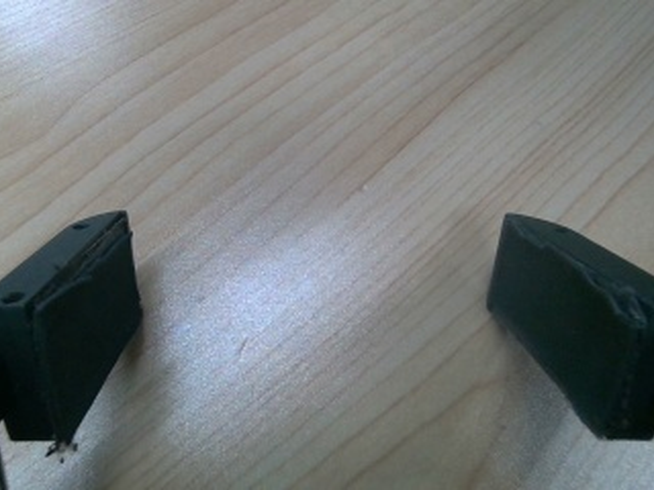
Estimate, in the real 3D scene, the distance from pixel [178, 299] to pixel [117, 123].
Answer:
About 5.5 cm apart.
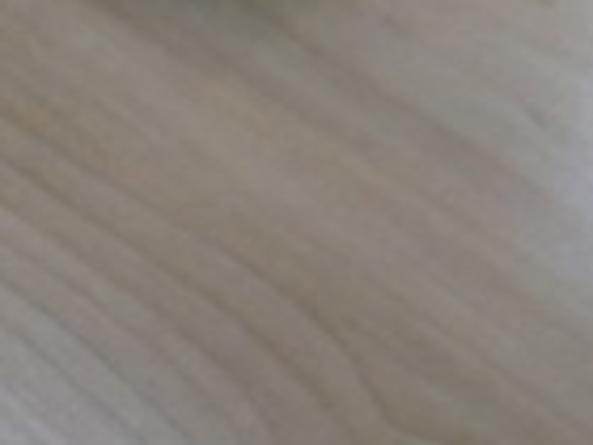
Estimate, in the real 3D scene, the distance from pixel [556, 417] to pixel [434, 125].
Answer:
About 8.8 cm apart.
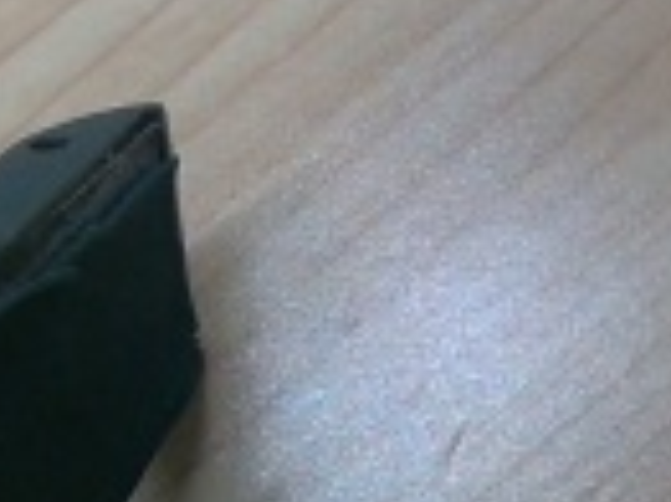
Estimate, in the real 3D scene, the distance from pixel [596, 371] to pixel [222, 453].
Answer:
About 3.4 cm apart.
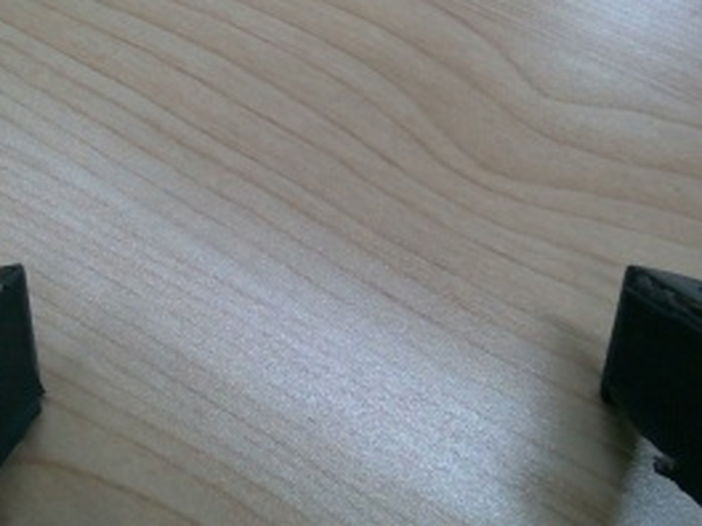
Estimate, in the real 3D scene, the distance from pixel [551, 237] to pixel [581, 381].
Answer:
About 2.7 cm apart.
